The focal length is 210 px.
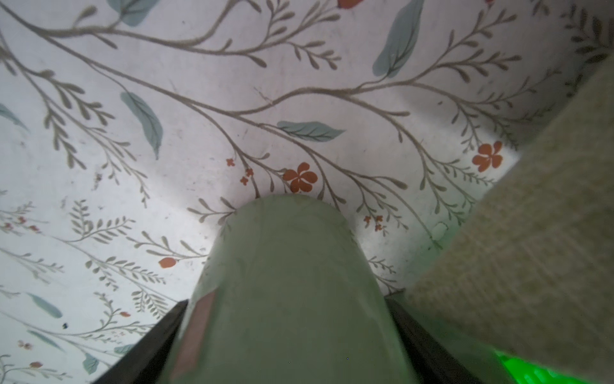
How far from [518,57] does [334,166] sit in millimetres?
82

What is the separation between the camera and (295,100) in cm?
9.0

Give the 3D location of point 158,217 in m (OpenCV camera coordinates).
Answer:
(-0.071, 0.013, 0.114)

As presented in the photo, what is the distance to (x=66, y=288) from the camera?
0.138 metres

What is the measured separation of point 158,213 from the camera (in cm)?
11.3

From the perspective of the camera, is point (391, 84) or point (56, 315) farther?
point (56, 315)

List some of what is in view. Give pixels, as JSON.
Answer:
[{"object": "pale green canister", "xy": [291, 282]}]

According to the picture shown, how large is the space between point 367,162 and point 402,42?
4.6cm

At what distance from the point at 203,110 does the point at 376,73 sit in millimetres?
73

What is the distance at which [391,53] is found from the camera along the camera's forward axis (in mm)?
84

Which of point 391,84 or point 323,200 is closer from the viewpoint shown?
point 391,84

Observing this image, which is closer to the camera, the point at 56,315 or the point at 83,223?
the point at 83,223

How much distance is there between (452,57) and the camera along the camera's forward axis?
8.4 cm

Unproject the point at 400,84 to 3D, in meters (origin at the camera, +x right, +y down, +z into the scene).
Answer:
(0.045, -0.041, 0.088)

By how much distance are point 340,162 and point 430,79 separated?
0.048m

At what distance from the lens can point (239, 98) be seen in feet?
0.295

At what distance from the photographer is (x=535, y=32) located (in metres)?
0.081

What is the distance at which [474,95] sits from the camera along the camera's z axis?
9.0cm
